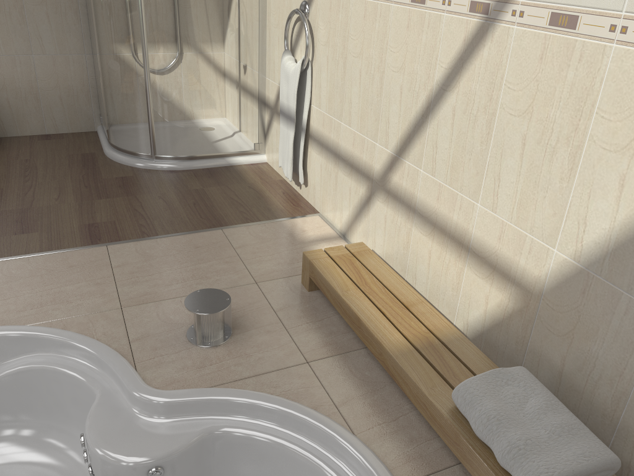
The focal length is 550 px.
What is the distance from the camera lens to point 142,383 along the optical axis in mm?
1582

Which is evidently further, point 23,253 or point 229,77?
point 229,77

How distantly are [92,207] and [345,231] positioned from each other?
4.05ft

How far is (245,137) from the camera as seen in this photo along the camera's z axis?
3.27m

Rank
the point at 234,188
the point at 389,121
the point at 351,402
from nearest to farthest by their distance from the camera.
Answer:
the point at 351,402, the point at 389,121, the point at 234,188

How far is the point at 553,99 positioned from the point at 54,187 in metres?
2.46

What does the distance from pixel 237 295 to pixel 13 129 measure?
2394 millimetres

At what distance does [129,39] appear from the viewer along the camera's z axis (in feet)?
9.48

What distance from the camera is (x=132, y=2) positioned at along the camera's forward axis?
9.18ft

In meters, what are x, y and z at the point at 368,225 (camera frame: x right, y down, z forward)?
(0.22, -0.05, 2.30)

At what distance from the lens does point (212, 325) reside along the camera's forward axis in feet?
5.79

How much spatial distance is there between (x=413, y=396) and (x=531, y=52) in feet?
3.10

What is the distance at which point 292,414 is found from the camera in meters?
1.52

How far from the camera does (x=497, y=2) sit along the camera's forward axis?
147 centimetres

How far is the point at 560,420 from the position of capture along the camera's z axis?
1.24m

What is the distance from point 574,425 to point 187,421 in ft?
3.28

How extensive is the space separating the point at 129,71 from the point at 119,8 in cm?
32

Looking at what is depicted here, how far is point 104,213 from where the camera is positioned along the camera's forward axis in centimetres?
261

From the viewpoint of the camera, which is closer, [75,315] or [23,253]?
[75,315]

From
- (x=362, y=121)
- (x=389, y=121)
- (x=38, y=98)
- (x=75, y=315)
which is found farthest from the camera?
(x=38, y=98)

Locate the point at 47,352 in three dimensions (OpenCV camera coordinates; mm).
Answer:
(-874, 370, 1779)

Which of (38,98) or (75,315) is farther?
(38,98)

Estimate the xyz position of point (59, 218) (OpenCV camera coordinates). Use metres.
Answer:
(-1.19, -0.09, 2.54)
